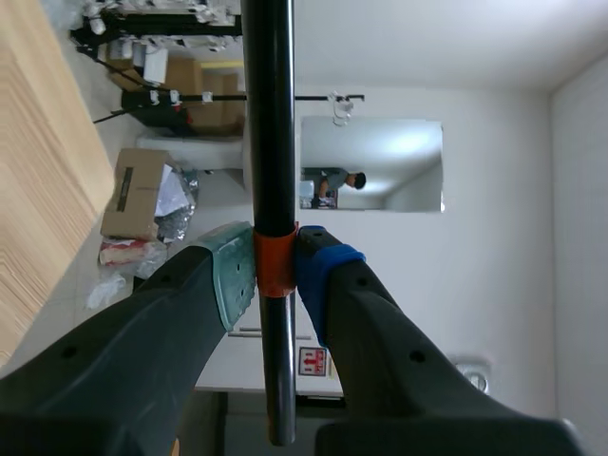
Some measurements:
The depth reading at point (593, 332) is 2.15 meters.
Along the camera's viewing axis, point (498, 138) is 2.44 meters out.
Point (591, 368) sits 2.18 meters from the camera.
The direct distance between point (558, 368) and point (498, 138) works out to 1.58 meters.
